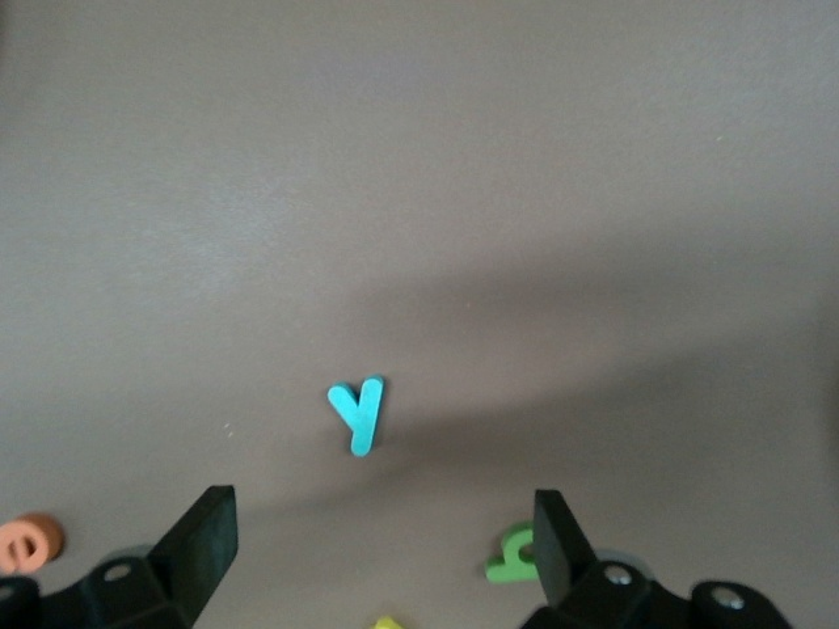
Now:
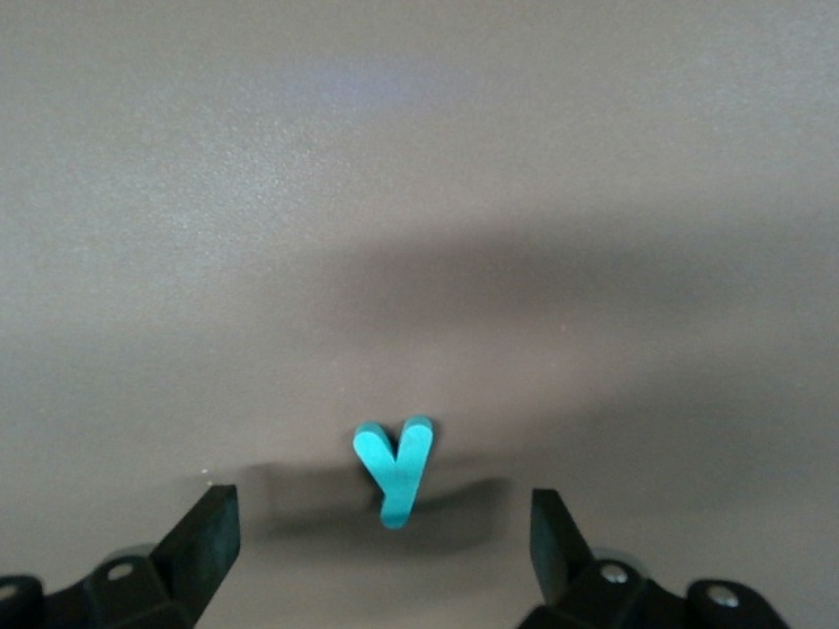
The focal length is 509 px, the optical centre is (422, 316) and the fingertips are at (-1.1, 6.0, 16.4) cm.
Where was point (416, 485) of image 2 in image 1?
[374, 424]
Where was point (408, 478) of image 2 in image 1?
[368, 419]
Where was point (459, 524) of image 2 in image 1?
[409, 452]
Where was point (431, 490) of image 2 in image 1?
[387, 429]
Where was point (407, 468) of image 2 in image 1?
[366, 412]
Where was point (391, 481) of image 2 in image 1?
[356, 422]
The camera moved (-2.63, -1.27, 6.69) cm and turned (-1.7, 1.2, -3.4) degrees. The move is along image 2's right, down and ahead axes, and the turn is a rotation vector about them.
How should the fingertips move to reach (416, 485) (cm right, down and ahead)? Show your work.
Same point in image 1: (374, 424)
Lens distortion: small
Corrected for the turn = (374, 424) rotated by (1.7, -1.2, 3.4) degrees = (358, 405)
Disparity in y = 405 - 485 = -80 px
Pixels from centre = 405 - 316 = 89 px
Depth = (focal length · move down - pixels from centre · move ahead) / disparity = (509 · (-1.27) - 89 · 6.69) / (-80) = (-646.43 - 595.41) / (-80) = -1241.84 / (-80) = 15.5 cm
Right of the camera = (x - centre x) · depth / focal length = (416 - 422) · 15.5 / 509 = -0.2 cm
Down from the camera = (y - centre y) · depth / focal length = (485 - 316) · 15.5 / 509 = 5.1 cm
Offset = (right, down, depth) - fingertips = (-0.2, 5.1, 15.5) - (-1.1, 6.0, 16.4) = (0.9, -0.9, -0.9) cm
Between the fingers? yes
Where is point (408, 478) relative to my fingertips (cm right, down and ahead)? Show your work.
Same point in image 1: (368, 419)
Lens distortion: small
Corrected for the turn = (368, 419) rotated by (1.7, -1.2, 3.4) degrees = (352, 400)
Disparity in y = 400 - 478 = -78 px
Pixels from centre = 400 - 316 = 84 px
Depth = (focal length · move down - pixels from centre · move ahead) / disparity = (509 · (-1.27) - 84 · 6.69) / (-78) = (-646.43 - 561.96) / (-78) = -1208.39 / (-78) = 15.5 cm
Right of the camera = (x - centre x) · depth / focal length = (408 - 422) · 15.5 / 509 = -0.4 cm
Down from the camera = (y - centre y) · depth / focal length = (478 - 316) · 15.5 / 509 = 4.9 cm
Offset = (right, down, depth) - fingertips = (-0.4, 4.9, 15.5) - (-1.1, 6.0, 16.4) = (0.7, -1.1, -0.9) cm
Between the fingers? maybe
